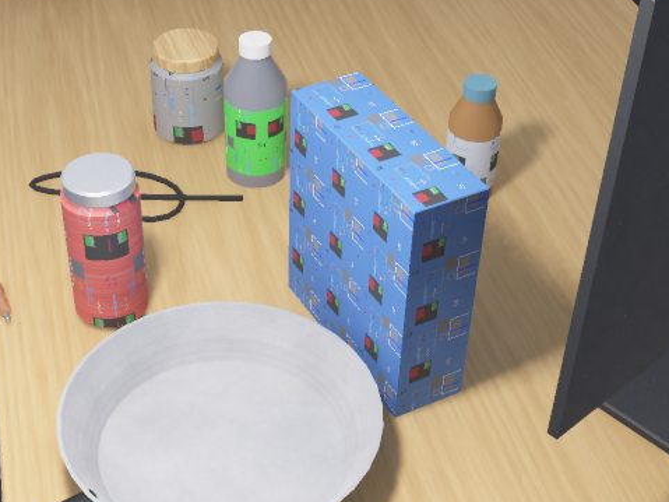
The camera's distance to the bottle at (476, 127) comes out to 110.7 cm.
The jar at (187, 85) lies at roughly 117.3 cm from the camera.
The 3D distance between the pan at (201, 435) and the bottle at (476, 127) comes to 39.3 cm.
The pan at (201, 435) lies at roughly 91.5 cm from the camera.
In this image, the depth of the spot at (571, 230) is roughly 113.6 cm.
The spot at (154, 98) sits 120.4 cm from the camera.
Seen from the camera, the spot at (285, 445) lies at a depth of 91.1 cm.
